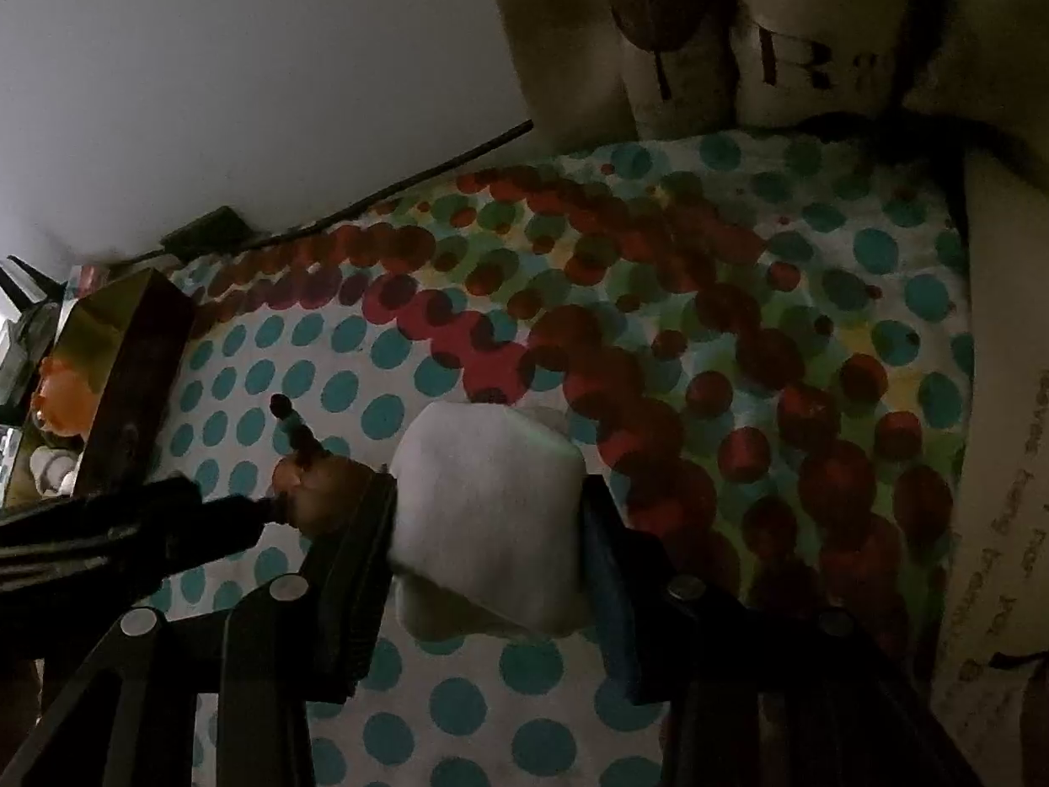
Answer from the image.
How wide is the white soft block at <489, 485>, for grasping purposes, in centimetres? 3.9 centimetres
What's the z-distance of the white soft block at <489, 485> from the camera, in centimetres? 10.8 centimetres
